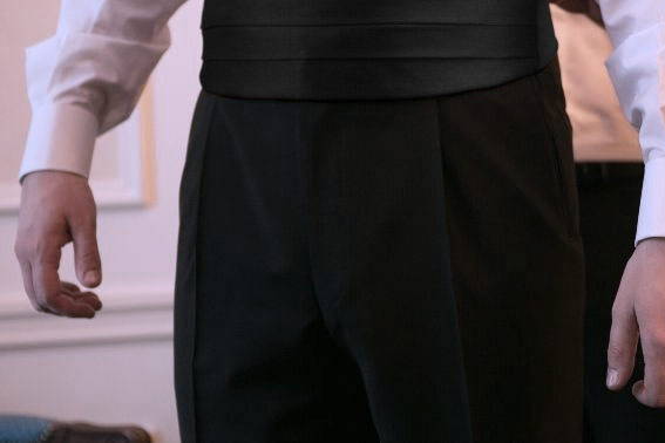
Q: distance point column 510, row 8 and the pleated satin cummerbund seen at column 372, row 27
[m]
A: About 0.134 metres.
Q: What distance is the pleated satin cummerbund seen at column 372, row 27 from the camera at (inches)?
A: About 58.7 inches.
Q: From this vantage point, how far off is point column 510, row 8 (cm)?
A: About 152.9 centimetres.
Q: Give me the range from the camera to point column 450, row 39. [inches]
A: About 59.0 inches.
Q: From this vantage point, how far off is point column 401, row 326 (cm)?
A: About 147.0 centimetres.
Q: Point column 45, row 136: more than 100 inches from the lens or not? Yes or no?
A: No.
